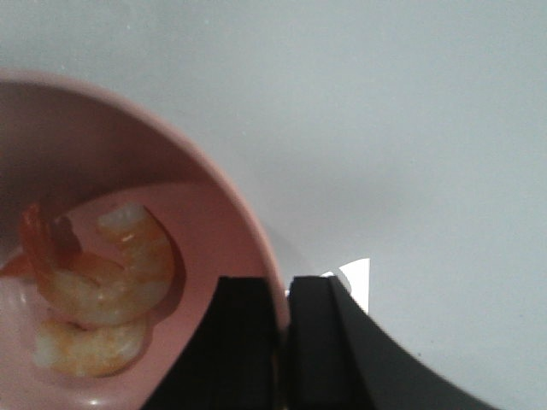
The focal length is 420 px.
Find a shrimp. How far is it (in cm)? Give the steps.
Position in the image: (97, 292)
Endpoints: (31, 265), (173, 263)
Size in pixels = √((173 − 31)² + (265 − 263)²) = 142 px
Physical size ≈ 5.0 cm
Depth = focal length × physical size ÷ size in pixels = 420 × 5.0 ÷ 142 = 14.8 cm
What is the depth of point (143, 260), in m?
0.154
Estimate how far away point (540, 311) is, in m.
0.177
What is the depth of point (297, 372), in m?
0.077
